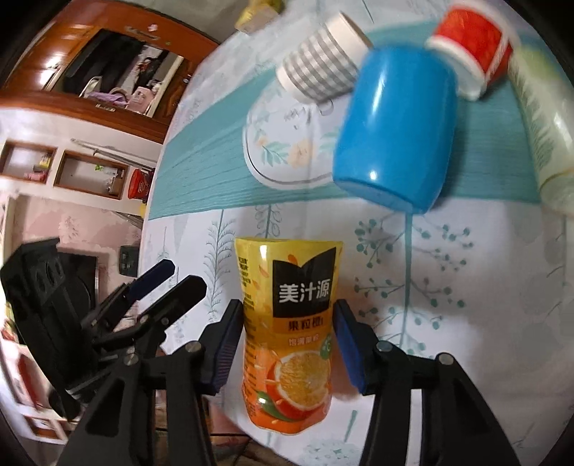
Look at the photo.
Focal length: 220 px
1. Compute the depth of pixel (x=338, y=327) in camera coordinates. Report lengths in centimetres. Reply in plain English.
I'd estimate 10.6 centimetres.
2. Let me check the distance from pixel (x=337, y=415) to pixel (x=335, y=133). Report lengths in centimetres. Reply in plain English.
About 24.0 centimetres, straight-line.
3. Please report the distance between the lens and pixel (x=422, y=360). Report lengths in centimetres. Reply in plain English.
Depth: 6.8 centimetres.
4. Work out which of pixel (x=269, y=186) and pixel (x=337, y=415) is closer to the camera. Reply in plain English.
Pixel (x=337, y=415) sits closer.
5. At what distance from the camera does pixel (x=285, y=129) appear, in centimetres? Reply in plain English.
21.1 centimetres or so.
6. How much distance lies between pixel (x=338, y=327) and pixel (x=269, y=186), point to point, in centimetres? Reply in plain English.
Estimated: 15.5 centimetres.
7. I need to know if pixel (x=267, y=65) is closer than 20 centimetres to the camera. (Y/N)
N
